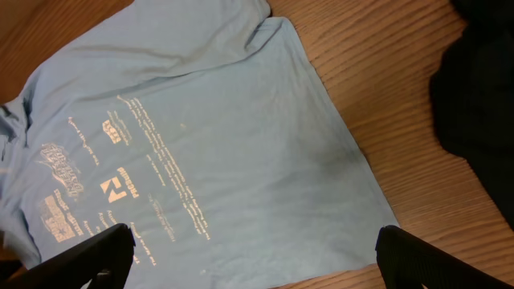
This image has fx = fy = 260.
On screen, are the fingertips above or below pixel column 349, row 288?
The fingertips appear above pixel column 349, row 288 in the picture.
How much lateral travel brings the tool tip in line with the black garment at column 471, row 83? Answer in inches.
For the black garment at column 471, row 83: 7.7 in right.
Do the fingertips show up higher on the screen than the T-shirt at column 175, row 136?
No.
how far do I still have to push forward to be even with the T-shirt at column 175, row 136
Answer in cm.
That'd be 28.5 cm.
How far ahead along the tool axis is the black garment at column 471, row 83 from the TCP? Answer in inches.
6.5 in from the fingertips.
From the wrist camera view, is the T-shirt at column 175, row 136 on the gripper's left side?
yes
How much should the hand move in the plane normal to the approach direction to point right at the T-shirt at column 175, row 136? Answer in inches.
The gripper should go 4.7 in left and 3.2 in down.
